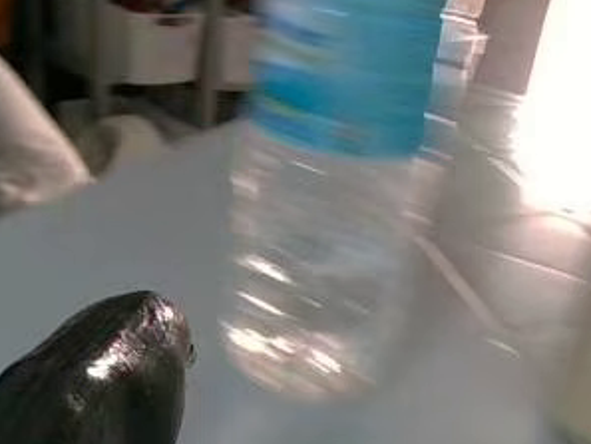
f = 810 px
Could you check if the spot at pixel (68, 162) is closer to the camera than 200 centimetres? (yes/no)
Yes
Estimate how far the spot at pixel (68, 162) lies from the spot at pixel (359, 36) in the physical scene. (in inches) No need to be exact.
Around 37 inches.
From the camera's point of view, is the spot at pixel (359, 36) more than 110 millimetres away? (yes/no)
Yes
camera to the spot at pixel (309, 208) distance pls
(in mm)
Maybe 252 millimetres.
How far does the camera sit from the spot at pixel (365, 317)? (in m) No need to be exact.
0.27 metres or so.
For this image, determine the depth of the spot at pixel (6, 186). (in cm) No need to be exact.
102 centimetres, roughly.
